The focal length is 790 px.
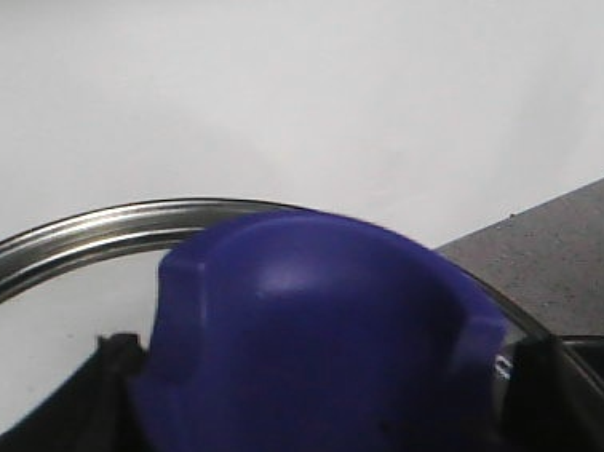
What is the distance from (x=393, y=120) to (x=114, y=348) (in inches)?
15.32

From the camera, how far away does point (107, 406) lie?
0.094 m

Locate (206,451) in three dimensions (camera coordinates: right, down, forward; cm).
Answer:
(-1.2, 2.9, 10.5)

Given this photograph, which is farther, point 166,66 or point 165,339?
point 166,66

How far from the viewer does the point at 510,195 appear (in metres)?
0.604

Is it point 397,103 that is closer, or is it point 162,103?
point 162,103

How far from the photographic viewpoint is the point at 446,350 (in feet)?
0.404

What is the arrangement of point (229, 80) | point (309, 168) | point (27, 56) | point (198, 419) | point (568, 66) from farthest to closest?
1. point (568, 66)
2. point (309, 168)
3. point (229, 80)
4. point (27, 56)
5. point (198, 419)

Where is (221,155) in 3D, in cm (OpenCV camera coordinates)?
(-4.3, -3.7, 41.6)

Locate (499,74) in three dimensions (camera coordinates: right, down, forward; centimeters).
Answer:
(13.1, -10.1, 51.5)

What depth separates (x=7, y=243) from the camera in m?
0.184

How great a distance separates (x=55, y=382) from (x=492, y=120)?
1.062 ft

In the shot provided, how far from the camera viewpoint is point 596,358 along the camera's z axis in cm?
32.6

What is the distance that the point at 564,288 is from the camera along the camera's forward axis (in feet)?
1.812

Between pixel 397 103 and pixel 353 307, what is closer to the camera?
pixel 353 307

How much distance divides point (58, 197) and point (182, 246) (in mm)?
261

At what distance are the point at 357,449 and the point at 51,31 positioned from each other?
0.879 ft

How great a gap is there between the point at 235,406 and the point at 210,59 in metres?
0.289

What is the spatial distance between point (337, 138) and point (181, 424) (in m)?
0.365

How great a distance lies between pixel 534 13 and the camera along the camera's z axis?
19.78 inches

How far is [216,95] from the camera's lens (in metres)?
0.394

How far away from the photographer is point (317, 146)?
0.454 metres

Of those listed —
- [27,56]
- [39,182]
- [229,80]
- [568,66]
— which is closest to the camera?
[27,56]
